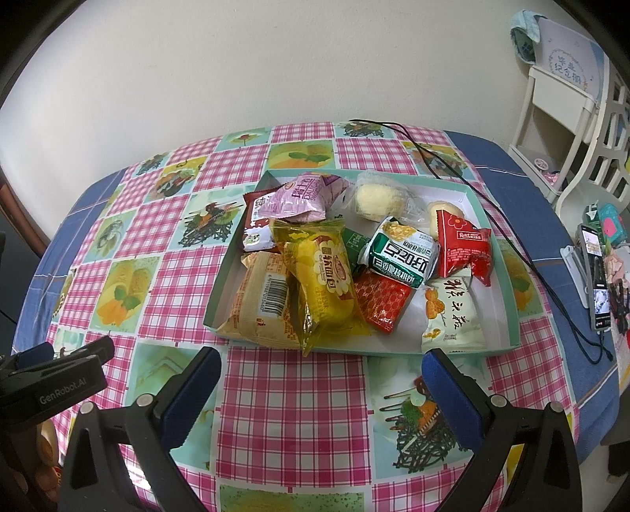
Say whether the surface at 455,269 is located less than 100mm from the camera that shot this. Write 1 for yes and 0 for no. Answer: 0
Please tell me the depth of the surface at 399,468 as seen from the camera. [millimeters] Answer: 138
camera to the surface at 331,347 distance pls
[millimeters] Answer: 185
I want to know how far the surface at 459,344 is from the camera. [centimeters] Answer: 18
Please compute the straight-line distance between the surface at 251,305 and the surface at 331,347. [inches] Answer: 3
